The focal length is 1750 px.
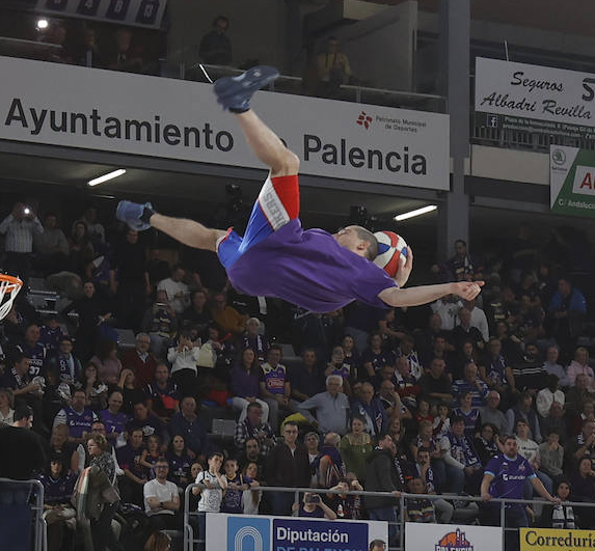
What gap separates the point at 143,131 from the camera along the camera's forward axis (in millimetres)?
26217

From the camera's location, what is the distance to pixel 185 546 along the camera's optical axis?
20577mm

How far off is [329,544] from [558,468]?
466 cm

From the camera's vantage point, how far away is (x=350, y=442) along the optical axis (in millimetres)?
22736

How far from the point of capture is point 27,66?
83.2 feet

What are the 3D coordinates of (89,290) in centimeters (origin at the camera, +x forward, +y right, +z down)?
(2439, -291, 20)

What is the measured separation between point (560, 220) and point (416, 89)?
4512mm

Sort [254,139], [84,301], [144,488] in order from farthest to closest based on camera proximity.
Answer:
[84,301]
[144,488]
[254,139]

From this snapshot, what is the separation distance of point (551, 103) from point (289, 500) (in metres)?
9.91

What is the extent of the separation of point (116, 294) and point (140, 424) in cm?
381

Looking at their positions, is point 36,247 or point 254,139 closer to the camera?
point 254,139

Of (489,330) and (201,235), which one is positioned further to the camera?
(489,330)

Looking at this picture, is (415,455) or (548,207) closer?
(415,455)

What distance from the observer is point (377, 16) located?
3038 cm

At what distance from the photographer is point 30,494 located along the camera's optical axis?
20.5 m

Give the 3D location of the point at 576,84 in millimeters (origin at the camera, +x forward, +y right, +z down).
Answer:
(29791, 4675, -3189)

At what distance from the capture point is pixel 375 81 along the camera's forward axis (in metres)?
30.2

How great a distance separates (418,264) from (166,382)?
1023 cm

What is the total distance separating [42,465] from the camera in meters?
20.6

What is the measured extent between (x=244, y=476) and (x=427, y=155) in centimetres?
843

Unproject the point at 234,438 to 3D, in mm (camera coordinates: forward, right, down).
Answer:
(23563, -856, 2206)

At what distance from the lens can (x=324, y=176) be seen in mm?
27545

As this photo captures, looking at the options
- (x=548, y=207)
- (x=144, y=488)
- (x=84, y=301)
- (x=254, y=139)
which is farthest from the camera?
(x=548, y=207)
